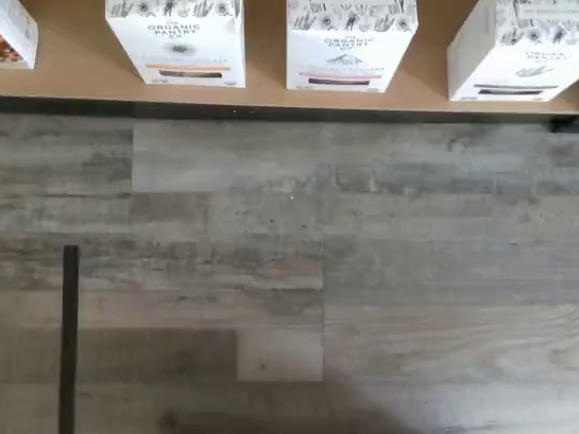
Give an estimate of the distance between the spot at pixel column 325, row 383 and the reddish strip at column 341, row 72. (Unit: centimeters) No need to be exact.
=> Just about 38cm.
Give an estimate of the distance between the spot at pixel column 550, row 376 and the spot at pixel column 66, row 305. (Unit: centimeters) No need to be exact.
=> Just about 61cm.
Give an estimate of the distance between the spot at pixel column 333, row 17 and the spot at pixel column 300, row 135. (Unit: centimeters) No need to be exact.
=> Just about 26cm.
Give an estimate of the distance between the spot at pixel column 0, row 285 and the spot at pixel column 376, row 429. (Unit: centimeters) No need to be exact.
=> Just about 50cm.
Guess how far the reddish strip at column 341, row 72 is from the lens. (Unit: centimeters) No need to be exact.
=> Somewhere near 70cm.
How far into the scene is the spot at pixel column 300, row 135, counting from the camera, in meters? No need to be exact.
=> I'd estimate 0.84m.
